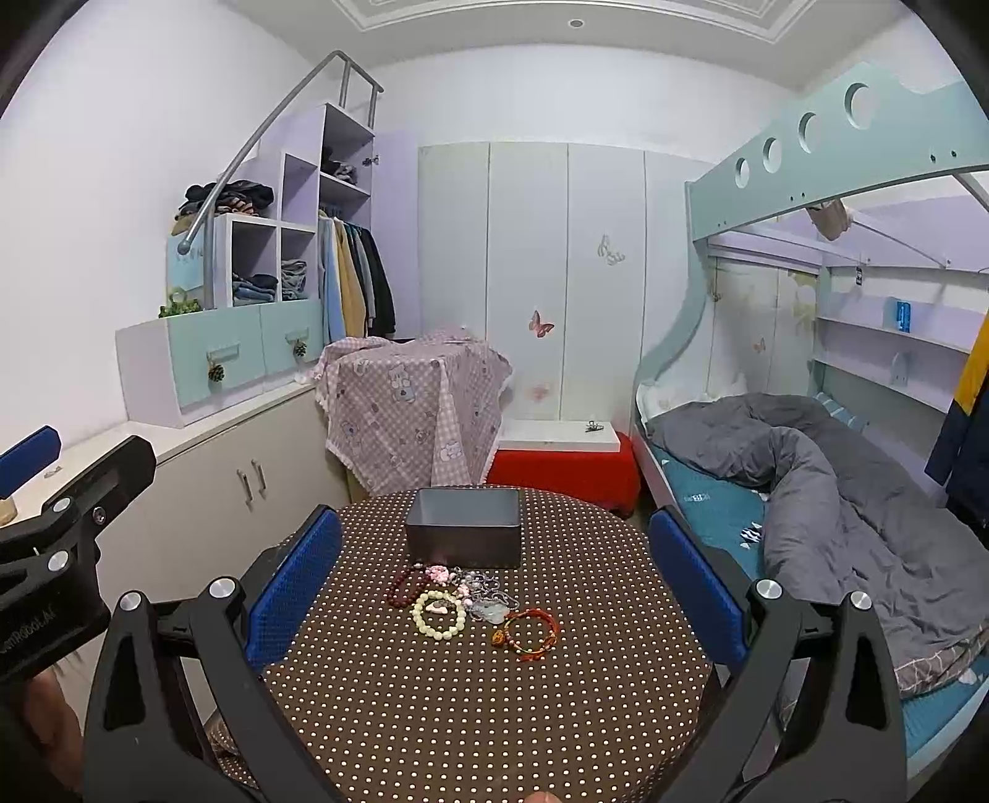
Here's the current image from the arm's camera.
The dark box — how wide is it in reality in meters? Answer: 0.142 m.
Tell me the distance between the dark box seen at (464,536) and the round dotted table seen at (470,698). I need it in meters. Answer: 0.205 m.
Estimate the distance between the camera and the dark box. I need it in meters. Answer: 0.443 m.
